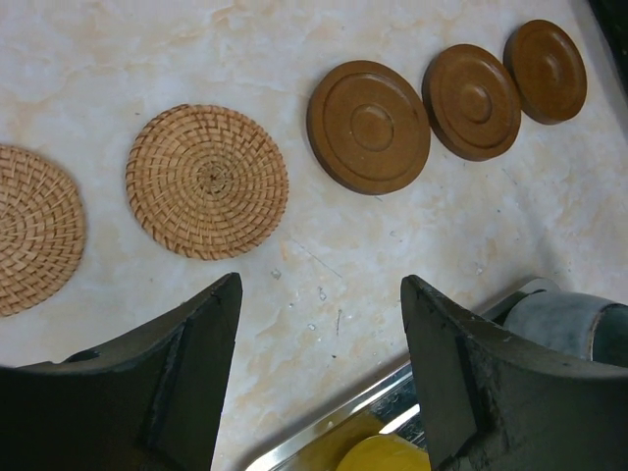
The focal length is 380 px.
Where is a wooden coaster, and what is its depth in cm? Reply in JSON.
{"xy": [469, 92], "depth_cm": 35.6}
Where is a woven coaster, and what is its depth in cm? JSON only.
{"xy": [42, 218], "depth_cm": 22.1}
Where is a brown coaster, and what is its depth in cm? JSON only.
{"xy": [367, 118], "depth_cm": 31.1}
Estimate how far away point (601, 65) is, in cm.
44.8
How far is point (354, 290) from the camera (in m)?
0.298
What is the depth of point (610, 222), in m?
0.425
